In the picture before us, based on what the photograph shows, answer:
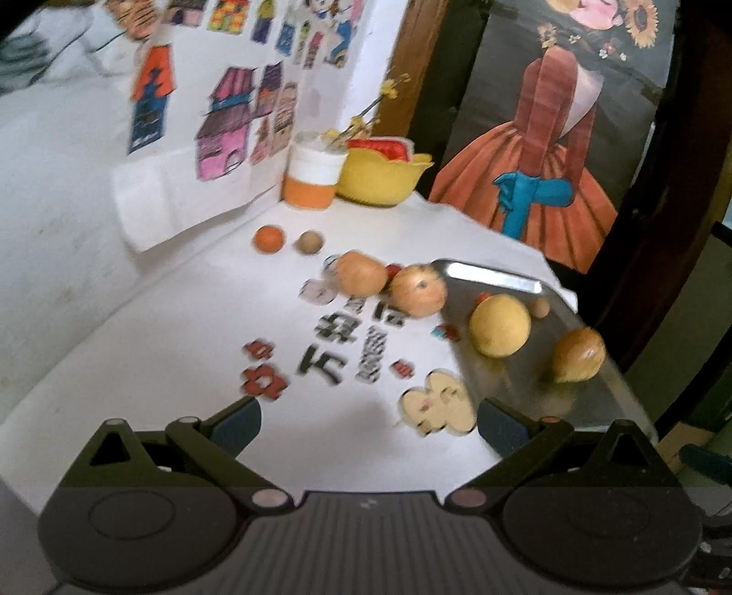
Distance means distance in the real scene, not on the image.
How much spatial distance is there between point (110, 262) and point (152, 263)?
0.053 m

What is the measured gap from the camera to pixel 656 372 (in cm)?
66.8

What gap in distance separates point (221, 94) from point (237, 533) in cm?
31.2

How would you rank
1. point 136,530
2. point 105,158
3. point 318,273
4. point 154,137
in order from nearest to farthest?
1. point 136,530
2. point 105,158
3. point 154,137
4. point 318,273

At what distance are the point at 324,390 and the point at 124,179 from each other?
0.676ft

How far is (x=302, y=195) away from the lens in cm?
46.0

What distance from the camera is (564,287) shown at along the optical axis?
3.321 feet

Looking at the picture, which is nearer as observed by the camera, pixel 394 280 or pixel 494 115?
pixel 394 280

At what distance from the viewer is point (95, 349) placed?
17.6 cm

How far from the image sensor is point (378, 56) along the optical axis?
0.553 m

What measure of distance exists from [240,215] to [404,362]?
26.6cm

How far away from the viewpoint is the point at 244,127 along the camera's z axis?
285 mm

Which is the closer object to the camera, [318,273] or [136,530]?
[136,530]

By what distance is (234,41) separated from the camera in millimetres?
200

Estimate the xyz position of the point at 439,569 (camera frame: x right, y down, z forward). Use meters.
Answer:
(0.010, 0.036, 0.039)

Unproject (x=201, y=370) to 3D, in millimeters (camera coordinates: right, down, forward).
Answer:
(-109, 35, 201)

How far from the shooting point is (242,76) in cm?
23.7

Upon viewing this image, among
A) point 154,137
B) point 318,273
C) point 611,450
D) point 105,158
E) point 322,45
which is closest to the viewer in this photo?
point 611,450

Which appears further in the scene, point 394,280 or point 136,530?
point 394,280

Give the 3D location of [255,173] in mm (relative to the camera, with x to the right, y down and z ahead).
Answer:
(-131, -167, 355)

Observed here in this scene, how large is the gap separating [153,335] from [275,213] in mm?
278

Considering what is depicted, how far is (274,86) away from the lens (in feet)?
0.970

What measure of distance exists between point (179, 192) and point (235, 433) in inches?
8.69
